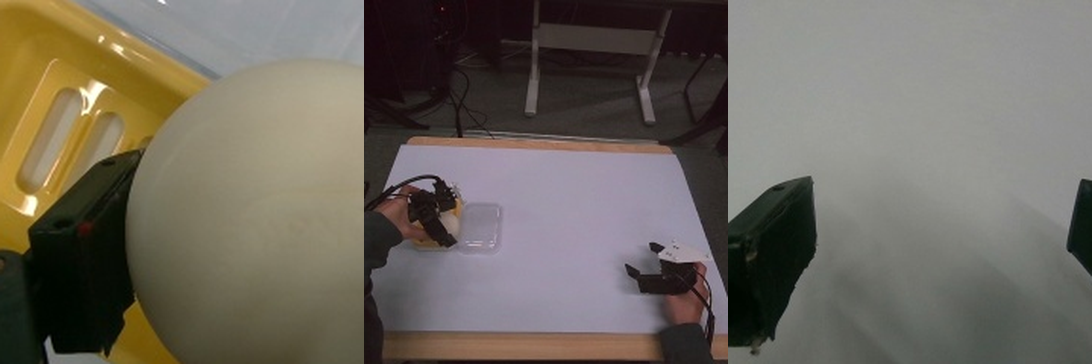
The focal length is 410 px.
In this photo, does the round cream soap bar at 306,222 lie less than 100 millimeters from the point the shot was taken from? Reply YES or NO.
Answer:
YES
Has the point at 340,338 got more than 50 millimeters of space between it and the camera? Reply YES or NO.
Answer:
YES
Tell me the distance from the viewpoint to the point at 137,90. [millimetres] A rough figure will do.
Answer:
approx. 144 millimeters
